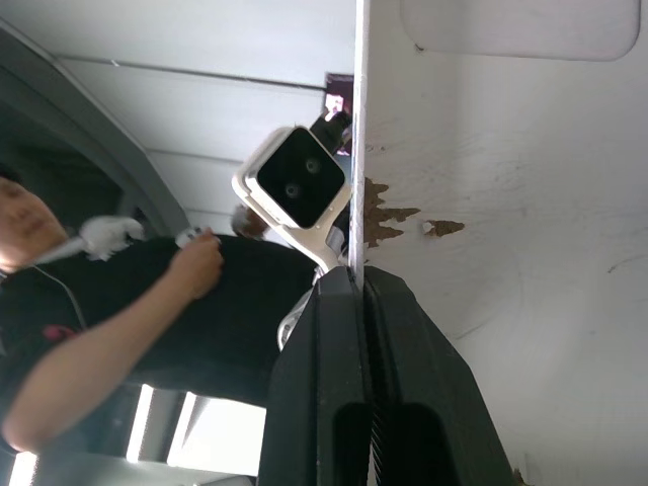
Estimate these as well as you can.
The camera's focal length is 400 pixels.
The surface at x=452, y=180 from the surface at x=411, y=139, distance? 0.7 inches
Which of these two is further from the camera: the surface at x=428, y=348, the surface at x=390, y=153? The surface at x=390, y=153
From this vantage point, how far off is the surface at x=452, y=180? 4.5 inches
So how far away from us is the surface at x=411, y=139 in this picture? 4.6 inches
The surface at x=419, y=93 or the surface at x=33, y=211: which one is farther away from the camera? The surface at x=33, y=211
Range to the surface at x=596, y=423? 4.4 inches
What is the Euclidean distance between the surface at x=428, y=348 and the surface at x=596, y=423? 3.3 inches
